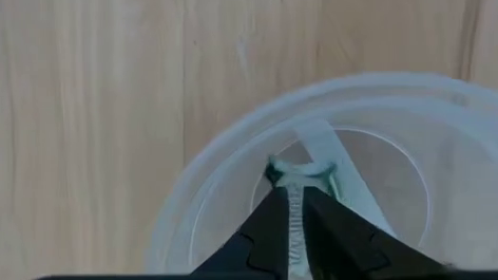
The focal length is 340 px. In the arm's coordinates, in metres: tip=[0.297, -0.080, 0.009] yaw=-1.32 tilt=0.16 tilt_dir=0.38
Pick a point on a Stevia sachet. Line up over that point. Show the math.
Stevia sachet: pixel (324, 160)
Going straight down, the gripper lands at: (289, 186)
Gap right in the picture ≈ 0.013 m
Gap up in the picture ≈ 0.009 m
Picture right, in the arm's axes = (cos(yaw), sin(yaw)) = (cos(-1.32), sin(-1.32)) = (0.248, -0.969)
Picture up, in the arm's axes = (-sin(yaw), cos(yaw)) = (0.969, 0.248)
Move = gap right * picture right + gap up * picture up = 0.013 * (0.248, -0.969) + 0.009 * (0.969, 0.248) = (0.012, -0.010) m
Goal = tip + move = (0.297, -0.080) + (0.012, -0.010) = (0.309, -0.090) m
Distance to move = sqrt(0.012^2 + (-0.010)^2) = 0.016 m
Lined up to begin with (within 0.02 m)? 0.016 < 0.02, so yes
